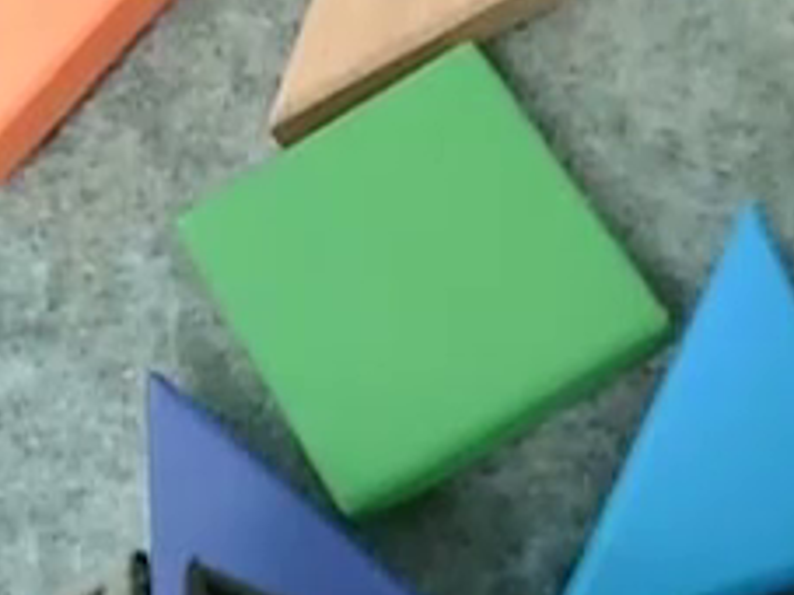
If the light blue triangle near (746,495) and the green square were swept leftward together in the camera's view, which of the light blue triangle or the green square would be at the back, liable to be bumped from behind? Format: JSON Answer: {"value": "the light blue triangle"}
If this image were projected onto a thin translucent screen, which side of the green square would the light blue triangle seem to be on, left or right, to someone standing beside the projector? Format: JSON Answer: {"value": "right"}
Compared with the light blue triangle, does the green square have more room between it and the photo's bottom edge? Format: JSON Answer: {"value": "yes"}
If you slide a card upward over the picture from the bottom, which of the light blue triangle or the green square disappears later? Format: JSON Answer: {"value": "the green square"}
